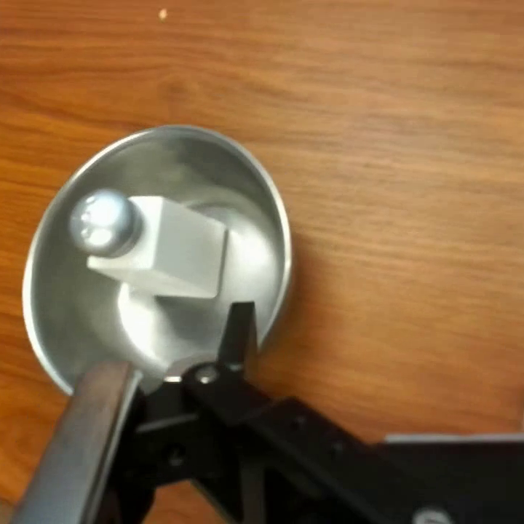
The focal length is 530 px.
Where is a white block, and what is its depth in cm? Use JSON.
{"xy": [170, 266], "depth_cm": 21.5}
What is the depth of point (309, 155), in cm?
26.4
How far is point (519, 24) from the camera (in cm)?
24.8
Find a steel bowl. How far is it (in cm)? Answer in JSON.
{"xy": [95, 321], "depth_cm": 25.1}
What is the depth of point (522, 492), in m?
0.084
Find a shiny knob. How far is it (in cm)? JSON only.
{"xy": [105, 223], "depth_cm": 19.5}
